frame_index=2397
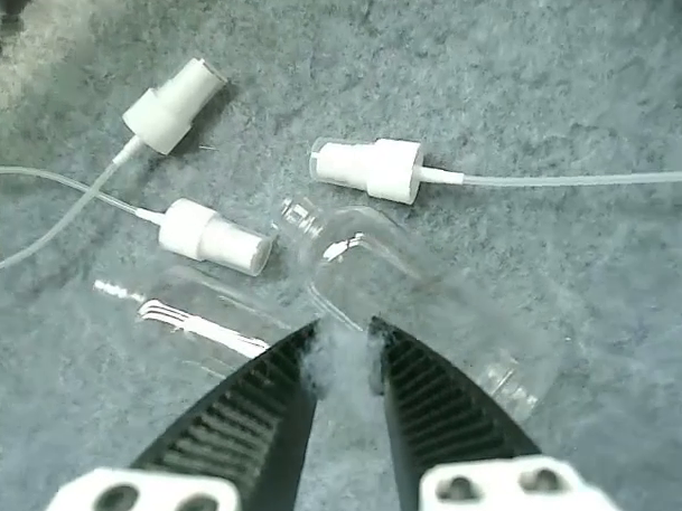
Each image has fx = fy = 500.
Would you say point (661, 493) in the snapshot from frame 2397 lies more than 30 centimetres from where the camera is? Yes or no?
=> No.
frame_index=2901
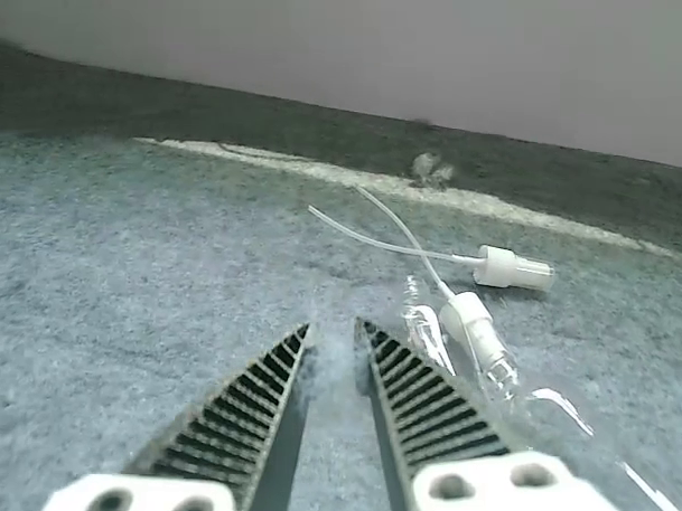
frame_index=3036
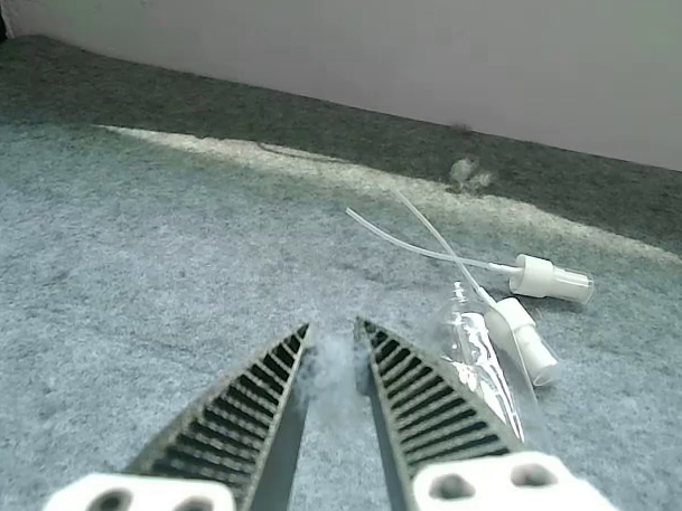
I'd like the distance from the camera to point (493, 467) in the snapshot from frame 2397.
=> About 7.3 centimetres.
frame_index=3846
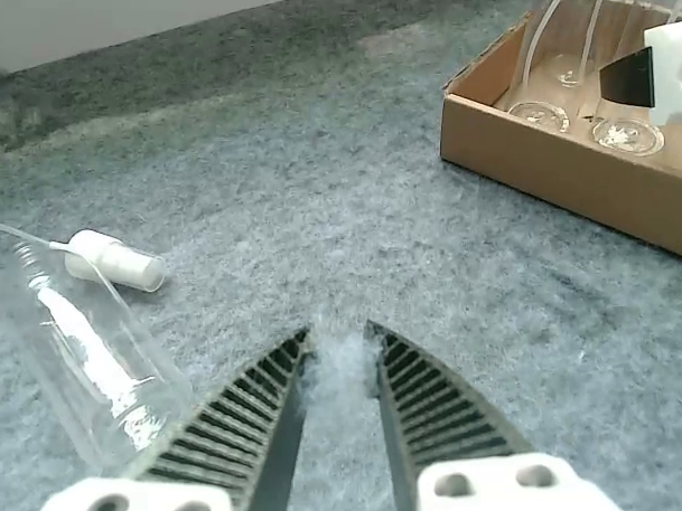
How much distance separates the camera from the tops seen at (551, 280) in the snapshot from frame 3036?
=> About 28.1 centimetres.
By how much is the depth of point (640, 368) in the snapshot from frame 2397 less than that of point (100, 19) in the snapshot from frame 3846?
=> 19.4 centimetres.
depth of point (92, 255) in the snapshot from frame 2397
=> About 23.0 centimetres.
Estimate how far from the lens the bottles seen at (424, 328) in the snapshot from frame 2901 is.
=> About 26.6 centimetres.
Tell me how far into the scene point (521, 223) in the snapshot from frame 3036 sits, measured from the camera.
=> About 34.5 centimetres.
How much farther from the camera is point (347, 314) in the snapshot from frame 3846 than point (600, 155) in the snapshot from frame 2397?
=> 3.7 centimetres.
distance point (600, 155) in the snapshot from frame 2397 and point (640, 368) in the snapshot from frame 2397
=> About 8.2 centimetres.
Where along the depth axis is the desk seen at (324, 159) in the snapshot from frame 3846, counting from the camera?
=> About 29.7 centimetres.
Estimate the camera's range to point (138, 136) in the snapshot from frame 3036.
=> About 38.9 centimetres.
